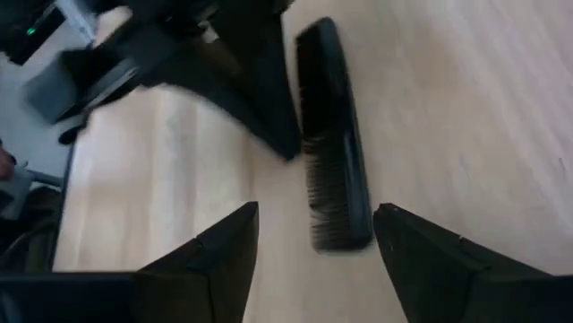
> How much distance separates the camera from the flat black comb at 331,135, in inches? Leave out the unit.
5.4
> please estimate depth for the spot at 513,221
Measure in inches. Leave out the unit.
3.7
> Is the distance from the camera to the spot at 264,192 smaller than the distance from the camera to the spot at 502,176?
No
